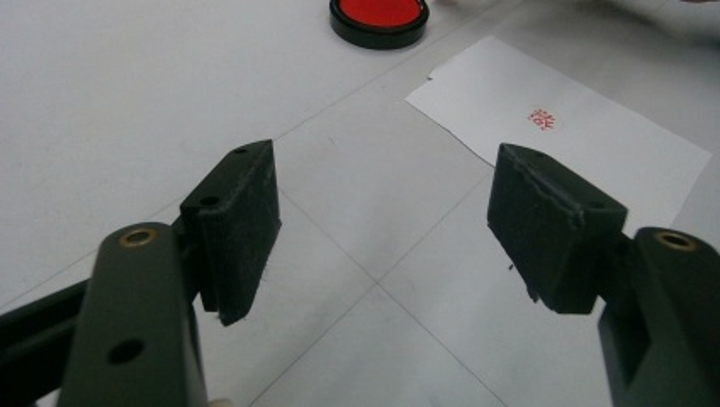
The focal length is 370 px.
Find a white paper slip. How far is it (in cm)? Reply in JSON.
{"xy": [496, 97], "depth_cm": 22.7}
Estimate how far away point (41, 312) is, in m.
0.066
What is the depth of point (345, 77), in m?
0.228
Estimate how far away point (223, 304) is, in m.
0.083
